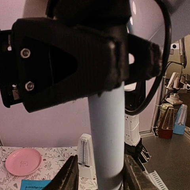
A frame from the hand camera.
<question>Left/right offset of the pole seen at x=107, y=131 with respect to the end effector?</question>
<answer>Right: 0.3 cm</answer>
<question>how about the pole seen at x=107, y=131, up or down from the gripper axis in the gripper cam?
Options: up | down</question>
<answer>up</answer>
